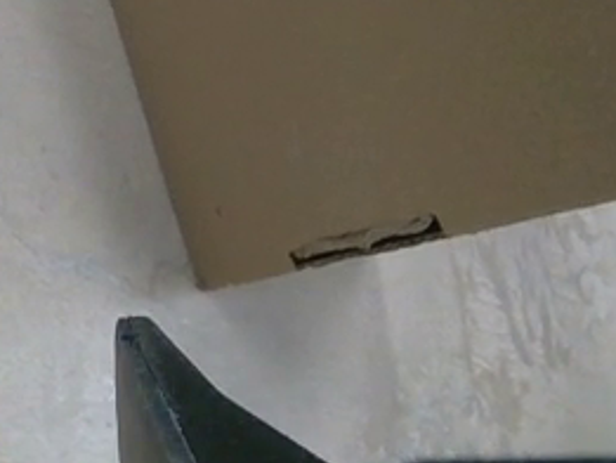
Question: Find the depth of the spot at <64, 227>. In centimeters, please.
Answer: 28.4 cm

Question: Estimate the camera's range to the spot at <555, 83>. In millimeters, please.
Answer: 163 mm

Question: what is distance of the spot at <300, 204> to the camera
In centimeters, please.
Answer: 24.0 cm

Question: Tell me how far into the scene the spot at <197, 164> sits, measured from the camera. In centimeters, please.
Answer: 28.0 cm

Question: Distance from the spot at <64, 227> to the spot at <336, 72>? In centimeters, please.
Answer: 10.7 cm

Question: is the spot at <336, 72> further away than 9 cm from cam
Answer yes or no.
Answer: yes

